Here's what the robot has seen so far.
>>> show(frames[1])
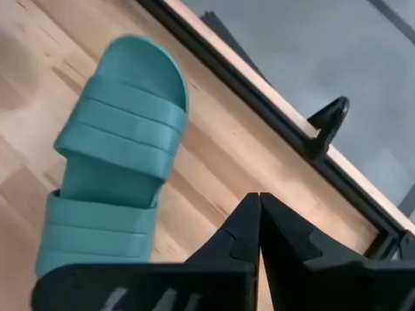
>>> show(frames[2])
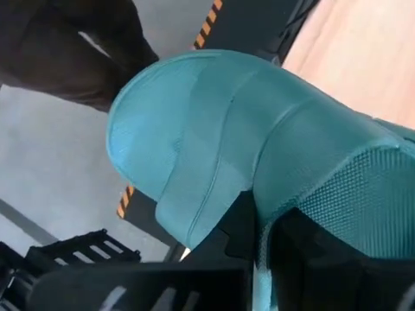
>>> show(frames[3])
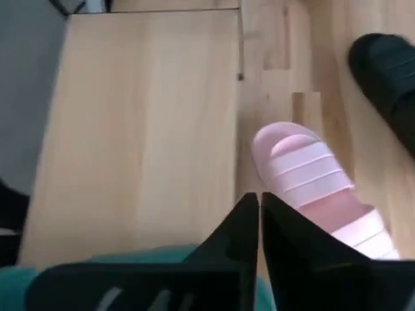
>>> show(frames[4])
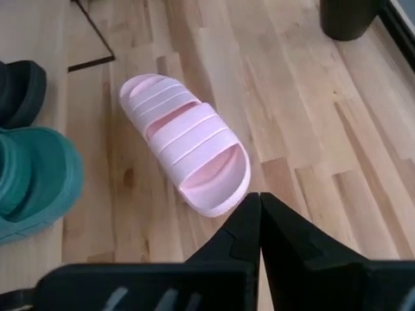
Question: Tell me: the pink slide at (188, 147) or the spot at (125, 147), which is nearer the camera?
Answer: the pink slide at (188, 147)

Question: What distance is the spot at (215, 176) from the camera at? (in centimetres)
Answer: about 35.7 cm

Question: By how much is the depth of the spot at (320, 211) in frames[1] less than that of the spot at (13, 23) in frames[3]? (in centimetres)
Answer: 132.4 cm

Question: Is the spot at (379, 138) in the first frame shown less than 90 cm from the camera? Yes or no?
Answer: no

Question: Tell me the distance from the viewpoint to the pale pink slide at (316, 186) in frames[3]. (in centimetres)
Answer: about 33.6 cm

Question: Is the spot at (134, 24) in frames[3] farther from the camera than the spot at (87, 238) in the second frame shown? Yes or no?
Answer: no

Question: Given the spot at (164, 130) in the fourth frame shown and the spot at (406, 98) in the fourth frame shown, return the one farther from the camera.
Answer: the spot at (406, 98) in the fourth frame shown

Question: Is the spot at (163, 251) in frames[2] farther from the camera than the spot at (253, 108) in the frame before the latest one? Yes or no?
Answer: yes

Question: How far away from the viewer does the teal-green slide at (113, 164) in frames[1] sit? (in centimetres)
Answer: about 27.4 cm

